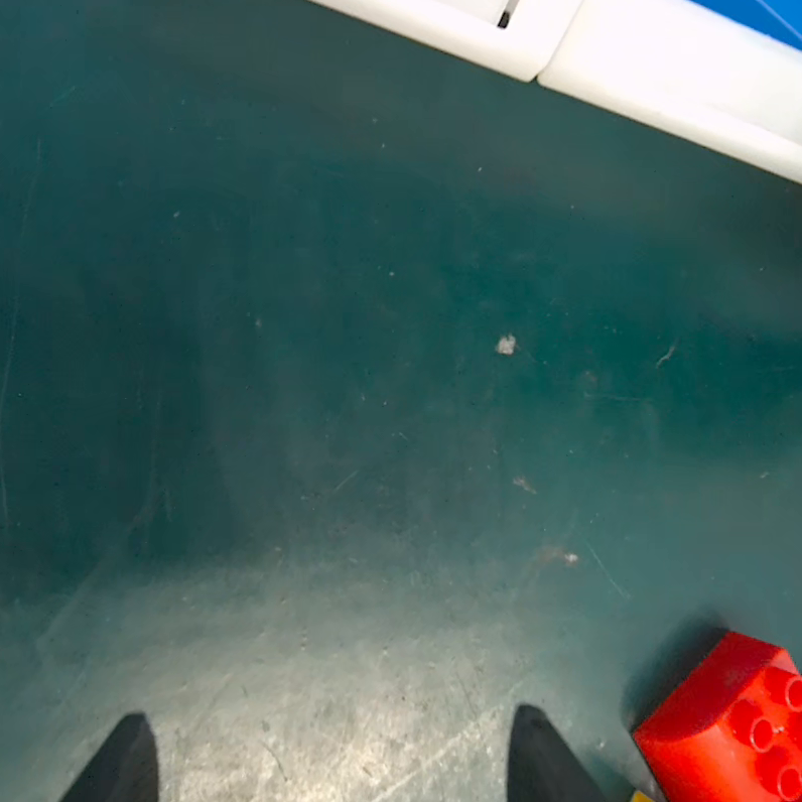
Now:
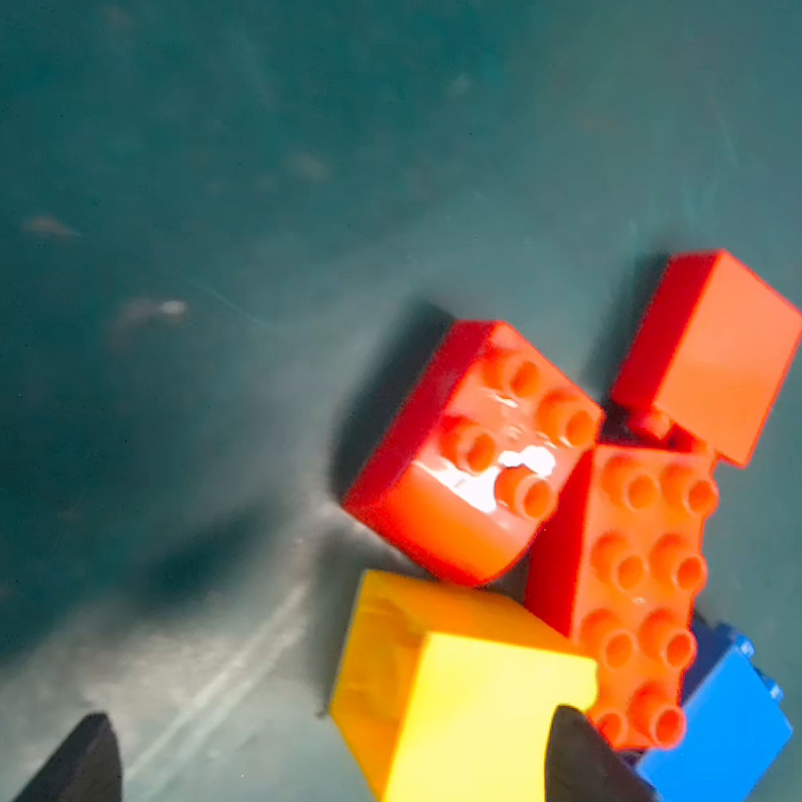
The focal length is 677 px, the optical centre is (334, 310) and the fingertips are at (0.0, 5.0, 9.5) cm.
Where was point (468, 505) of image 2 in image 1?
[741, 770]
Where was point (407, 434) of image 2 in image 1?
[703, 702]
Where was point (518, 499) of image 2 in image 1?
[777, 779]
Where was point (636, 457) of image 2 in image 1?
out of view
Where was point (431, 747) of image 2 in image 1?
out of view
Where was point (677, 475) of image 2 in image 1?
out of view
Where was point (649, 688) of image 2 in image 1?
out of view
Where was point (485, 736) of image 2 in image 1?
out of view
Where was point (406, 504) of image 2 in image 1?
[699, 752]
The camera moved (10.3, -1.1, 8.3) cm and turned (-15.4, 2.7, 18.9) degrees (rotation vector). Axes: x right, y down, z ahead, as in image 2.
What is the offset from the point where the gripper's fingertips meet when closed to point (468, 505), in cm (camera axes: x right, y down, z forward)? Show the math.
In image 1: (741, 770)
Lens distortion: small
Corrected for the turn = (741, 770) rotated by (15.4, -2.7, -18.9) degrees = (743, 410)
Shift in x = 743 - 468 = 275 px
Pixels from centre = 743 - 334 = 409 px
Depth = (focal length · move right - pixels from centre · move ahead) / shift = (677 · 10.3 - 409 · 8.3) / 275 = (6973.1 - 3394.7) / 275 = 3578.4 / 275 = 13.0 cm
Right of the camera ≈ 2.6 cm
Down from the camera ≈ 3.5 cm
From the fingertips = (right, down, depth) - fingertips = (2.6, 3.5, 13.0) - (0.0, 5.0, 9.5) = (2.6, -1.5, 3.5) cm
Between the fingers? no
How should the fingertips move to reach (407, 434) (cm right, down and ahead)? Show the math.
In image 1: (703, 702)
Lens distortion: small
Corrected for the turn = (703, 702) rotated by (15.4, -2.7, -18.9) degrees = (701, 368)
Shift in x = 701 - 407 = 294 px
Pixels from centre = 701 - 334 = 367 px
Depth = (focal length · move right - pixels from centre · move ahead) / shift = (677 · 10.3 - 367 · 8.3) / 294 = (6973.1 - 3046.1) / 294 = 3927 / 294 = 13.4 cm
Right of the camera = (x - centre x) · depth / focal length = (407 - 334) · 13.4 / 677 = 1.4 cm
Down from the camera = (y - centre y) · depth / focal length = (434 - 310) · 13.4 / 677 = 2.5 cm
From the fingertips = (right, down, depth) - fingertips = (1.4, 2.5, 13.4) - (0.0, 5.0, 9.5) = (1.4, -2.5, 3.9) cm
Between the fingers? no
